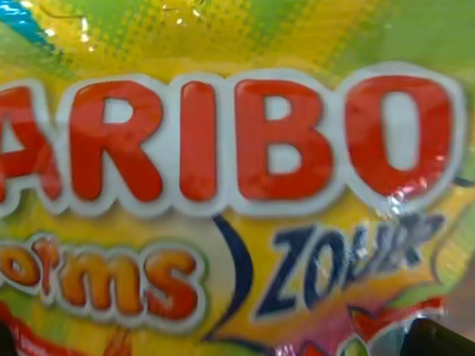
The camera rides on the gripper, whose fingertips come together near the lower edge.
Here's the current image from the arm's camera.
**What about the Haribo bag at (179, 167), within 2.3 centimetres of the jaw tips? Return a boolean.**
False

